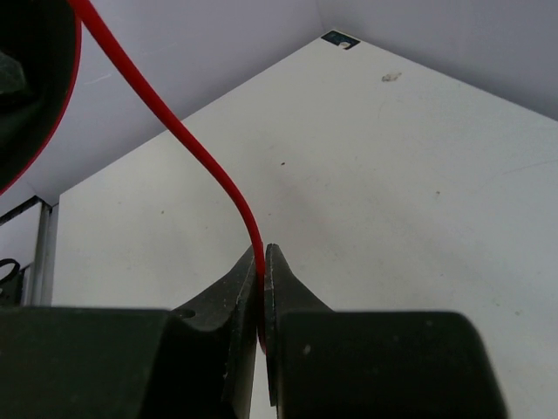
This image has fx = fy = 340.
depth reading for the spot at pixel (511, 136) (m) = 0.41
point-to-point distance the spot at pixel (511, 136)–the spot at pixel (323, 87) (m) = 0.32
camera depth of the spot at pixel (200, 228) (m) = 0.50
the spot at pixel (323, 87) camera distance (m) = 0.62
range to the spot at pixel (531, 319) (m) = 0.29
